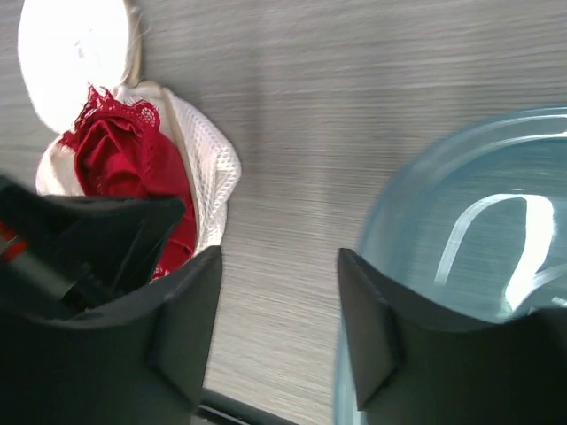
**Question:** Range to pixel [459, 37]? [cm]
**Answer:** Approx. 20.2 centimeters.

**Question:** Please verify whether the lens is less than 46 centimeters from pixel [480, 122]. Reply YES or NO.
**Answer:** YES.

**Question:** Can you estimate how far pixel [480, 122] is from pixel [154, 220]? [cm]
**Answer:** Approx. 20.5 centimeters.

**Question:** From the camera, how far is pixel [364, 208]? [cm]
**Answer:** Approx. 24.5 centimeters.

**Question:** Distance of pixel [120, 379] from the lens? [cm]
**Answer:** Approx. 6.2 centimeters.

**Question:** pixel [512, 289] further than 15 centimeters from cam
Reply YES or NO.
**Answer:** YES.

